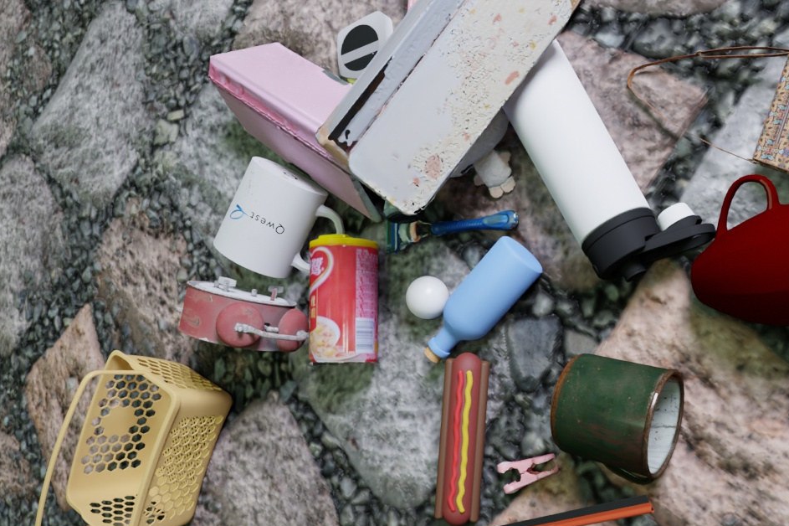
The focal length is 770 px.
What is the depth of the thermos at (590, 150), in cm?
63.9
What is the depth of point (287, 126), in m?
0.745
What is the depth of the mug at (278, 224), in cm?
79.2
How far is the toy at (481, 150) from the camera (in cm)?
70.7
